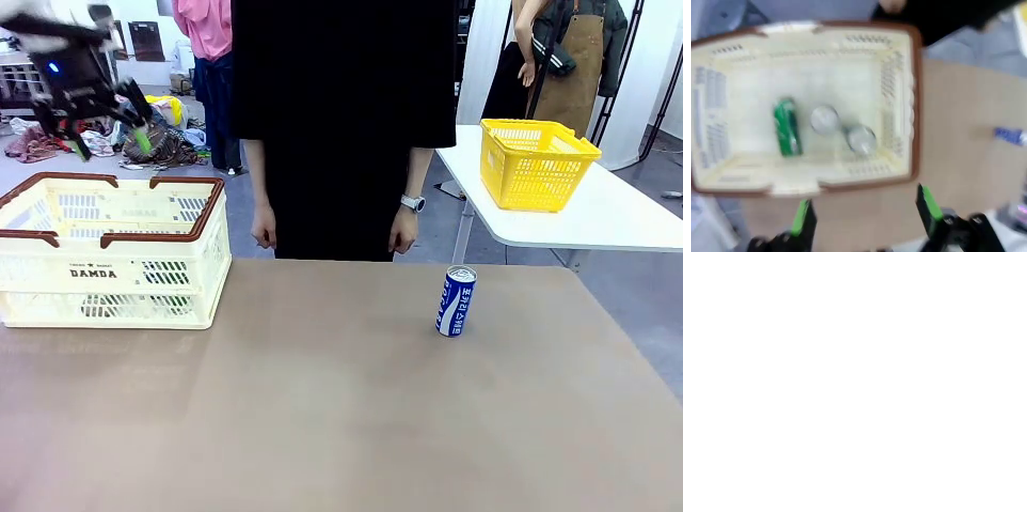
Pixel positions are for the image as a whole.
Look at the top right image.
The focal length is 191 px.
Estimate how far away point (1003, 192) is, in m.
0.631
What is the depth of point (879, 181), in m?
0.275
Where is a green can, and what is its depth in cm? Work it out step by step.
Location: (786, 127)
Opposite edges: (782, 98), (791, 156)
Apparent size = √((791 - 782)² + (156 - 98)²) = 59 px
Real size ≈ 12.3 cm
Distance from the camera = focal length × real size / apparent size = 191 × 12.3 / 59 = 39.8 cm
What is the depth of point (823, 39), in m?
0.283
